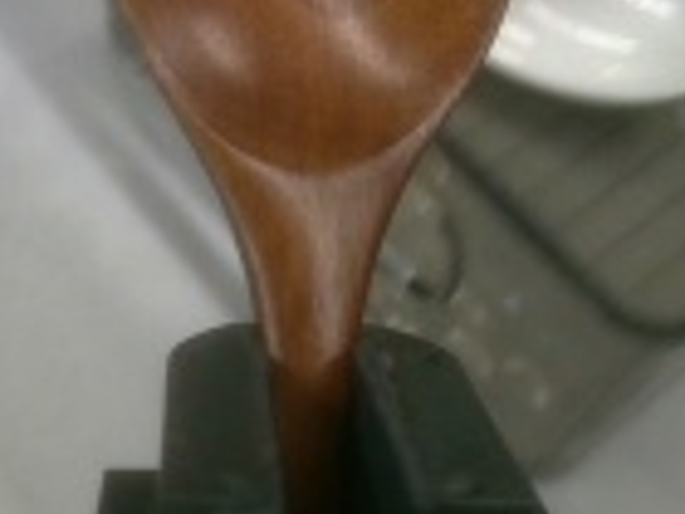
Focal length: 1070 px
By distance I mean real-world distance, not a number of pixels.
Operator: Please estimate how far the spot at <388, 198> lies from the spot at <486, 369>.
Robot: 107 mm
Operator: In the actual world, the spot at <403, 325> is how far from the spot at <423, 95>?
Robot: 125 mm
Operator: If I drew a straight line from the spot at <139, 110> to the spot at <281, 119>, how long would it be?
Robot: 171 mm
